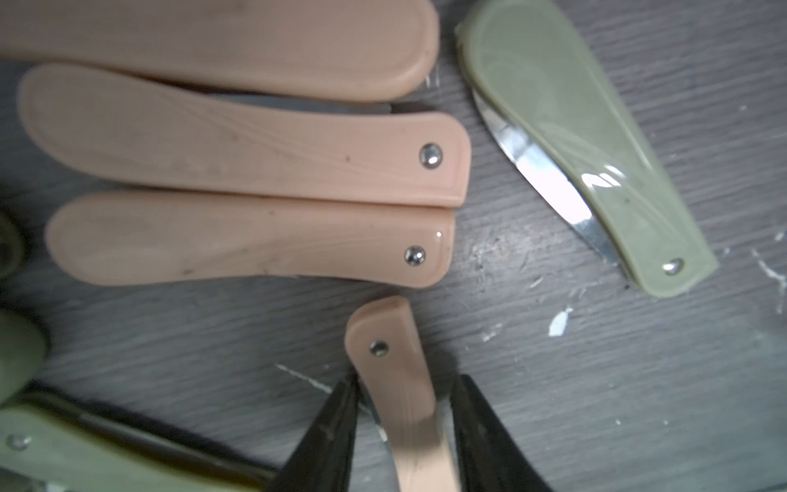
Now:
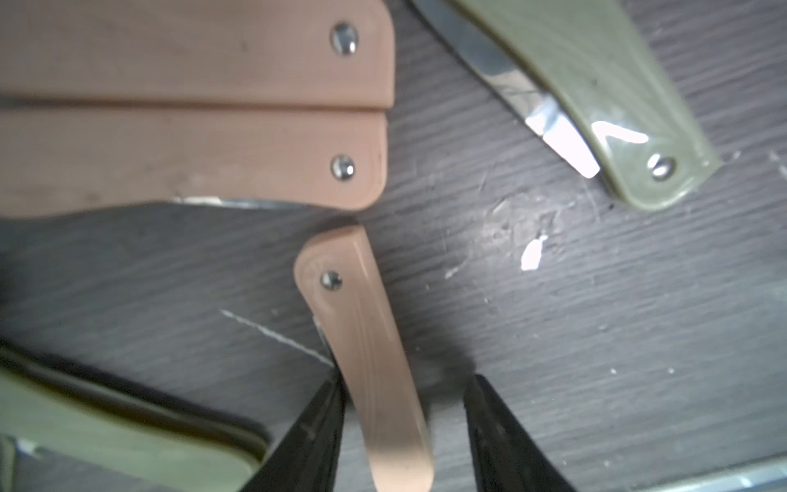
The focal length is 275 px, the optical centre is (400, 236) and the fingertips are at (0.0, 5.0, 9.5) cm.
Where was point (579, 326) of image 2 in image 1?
[593, 384]
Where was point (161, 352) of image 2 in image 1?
[211, 401]
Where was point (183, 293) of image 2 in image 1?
[242, 348]
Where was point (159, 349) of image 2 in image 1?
[209, 398]
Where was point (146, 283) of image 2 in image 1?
[208, 338]
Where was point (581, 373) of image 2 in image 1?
[591, 423]
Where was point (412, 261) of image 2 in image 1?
[456, 326]
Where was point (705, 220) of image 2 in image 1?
[700, 300]
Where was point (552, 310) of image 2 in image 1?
[571, 370]
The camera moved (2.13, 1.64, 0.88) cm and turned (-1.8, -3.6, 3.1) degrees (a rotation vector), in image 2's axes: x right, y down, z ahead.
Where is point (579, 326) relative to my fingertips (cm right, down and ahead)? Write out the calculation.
In image 1: (593, 384)
Lens distortion: small
Without the rotation = (593, 384) rotated by (1.8, 3.6, -3.1) degrees = (624, 369)
Shift in x = 624 - 579 = 45 px
Pixels from centre = 624 - 400 = 224 px
Depth = (focal length * move right - pixels from centre * move ahead) / shift = (275 * 2.13 - 224 * 0.88) / 45 = (585.75 - 197.12) / 45 = 388.63 / 45 = 8.6 cm
Right of the camera ~ 5.6 cm
Down from the camera ~ 2.6 cm
Offset = (right, down, depth) - fingertips = (5.6, 2.6, 8.6) - (0.0, 5.0, 9.5) = (5.6, -2.4, -0.9) cm
Between the fingers? no
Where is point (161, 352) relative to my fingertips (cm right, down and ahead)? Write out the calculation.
In image 1: (211, 401)
Lens distortion: small
Without the rotation = (211, 401) rotated by (1.8, 3.6, -3.1) degrees = (247, 392)
Shift in x = 247 - 161 = 86 px
Pixels from centre = 247 - 400 = -153 px
Depth = (focal length * move right - pixels from centre * move ahead) / shift = (275 * 2.13 - (-153) * 0.88) / 86 = (585.75 - (-134.64)) / 86 = 720.39 / 86 = 8.4 cm
Right of the camera ~ -7.3 cm
Down from the camera ~ 3.3 cm
Offset = (right, down, depth) - fingertips = (-7.3, 3.3, 8.4) - (0.0, 5.0, 9.5) = (-7.3, -1.7, -1.1) cm
Between the fingers? no
